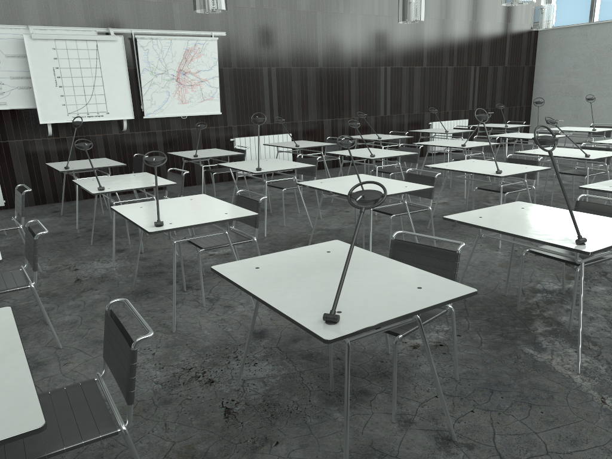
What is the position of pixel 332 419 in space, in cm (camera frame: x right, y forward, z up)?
(12, 234, -84)

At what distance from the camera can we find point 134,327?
3.31 meters

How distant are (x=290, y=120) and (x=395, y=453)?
7430mm

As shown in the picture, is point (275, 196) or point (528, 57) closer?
point (275, 196)

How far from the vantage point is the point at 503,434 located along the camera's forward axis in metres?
2.21

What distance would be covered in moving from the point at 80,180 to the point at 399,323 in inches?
153

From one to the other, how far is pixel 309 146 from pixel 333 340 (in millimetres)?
5757

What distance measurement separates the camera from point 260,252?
15.6 feet

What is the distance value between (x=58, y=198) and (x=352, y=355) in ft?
19.1

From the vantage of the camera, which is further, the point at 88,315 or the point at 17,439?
the point at 88,315

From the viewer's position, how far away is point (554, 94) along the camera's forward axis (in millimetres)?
11901

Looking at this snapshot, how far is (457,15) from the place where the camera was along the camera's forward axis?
10586 mm

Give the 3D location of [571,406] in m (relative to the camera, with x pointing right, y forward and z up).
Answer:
(1.19, 2.38, -0.79)

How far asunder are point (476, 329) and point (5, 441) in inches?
101

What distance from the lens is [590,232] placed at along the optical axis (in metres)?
2.68

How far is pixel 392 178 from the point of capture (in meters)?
8.42

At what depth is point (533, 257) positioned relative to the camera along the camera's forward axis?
14.3 ft

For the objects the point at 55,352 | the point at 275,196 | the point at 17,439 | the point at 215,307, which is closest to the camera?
the point at 17,439

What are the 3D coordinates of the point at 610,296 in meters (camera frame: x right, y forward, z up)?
(2.03, 3.54, -0.45)

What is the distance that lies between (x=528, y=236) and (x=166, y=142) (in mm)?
6301

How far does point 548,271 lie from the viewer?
406cm

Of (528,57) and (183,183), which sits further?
(528,57)

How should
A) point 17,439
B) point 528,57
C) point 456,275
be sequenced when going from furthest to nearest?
point 528,57 > point 456,275 > point 17,439
